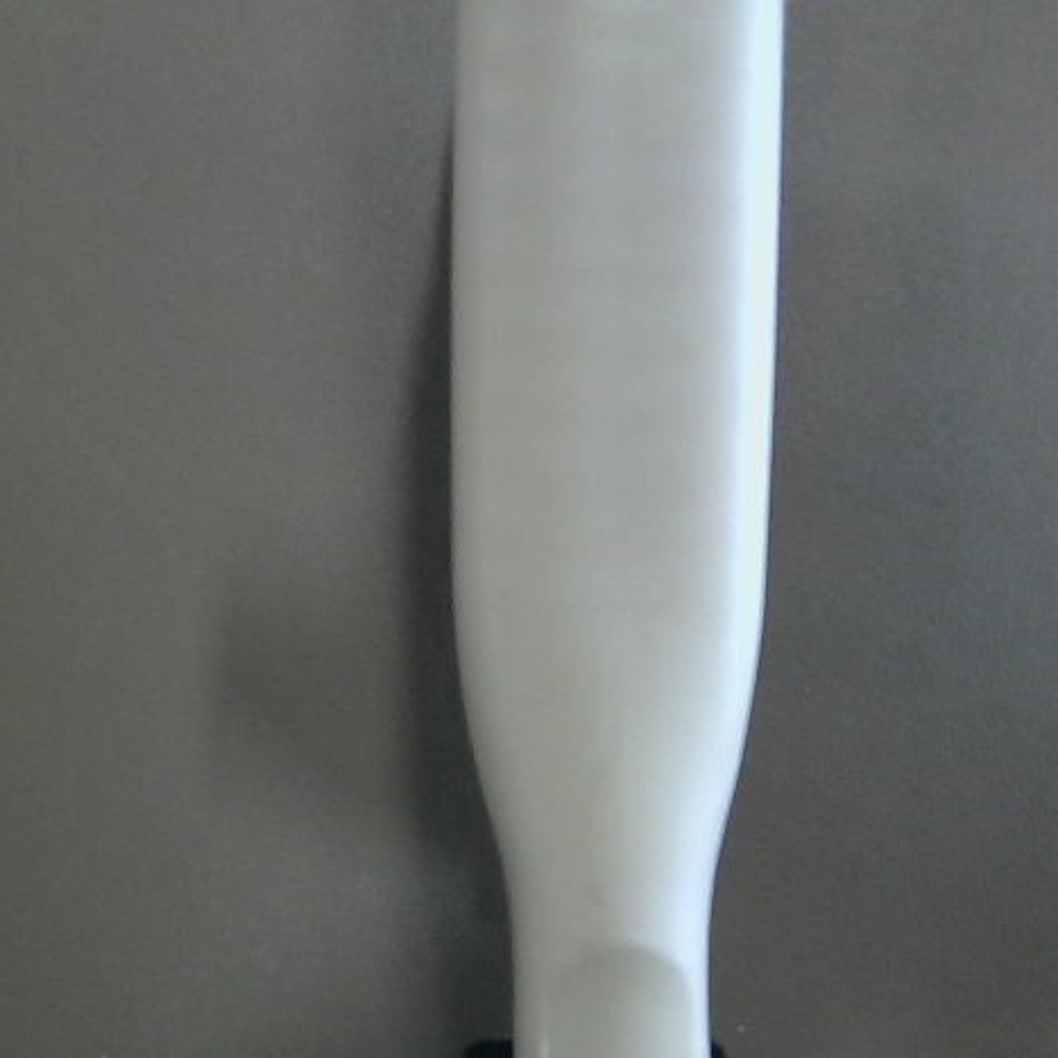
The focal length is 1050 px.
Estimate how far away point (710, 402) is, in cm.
15.4
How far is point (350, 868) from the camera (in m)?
0.210
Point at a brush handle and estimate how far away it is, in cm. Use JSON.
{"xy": [619, 123], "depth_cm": 15.6}
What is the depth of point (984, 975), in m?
0.210
